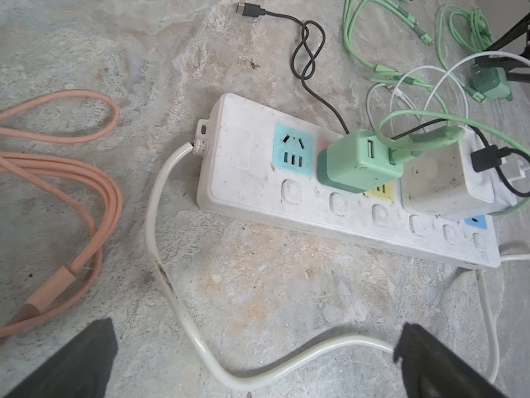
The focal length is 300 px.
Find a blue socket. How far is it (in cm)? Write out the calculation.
Pixel: (291, 152)
Opposite edges: (292, 172), (295, 128)
Size in pixels = √((295 − 292)² + (172 − 128)²) = 44 px
Real size ≈ 3.3 cm
Depth = focal length × real size ÷ size in pixels = 300 × 3.3 ÷ 44 = 22.5 cm
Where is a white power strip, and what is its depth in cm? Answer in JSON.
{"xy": [250, 172], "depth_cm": 21.1}
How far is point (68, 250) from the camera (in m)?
0.18
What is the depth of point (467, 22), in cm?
51.0
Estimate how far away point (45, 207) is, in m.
0.18
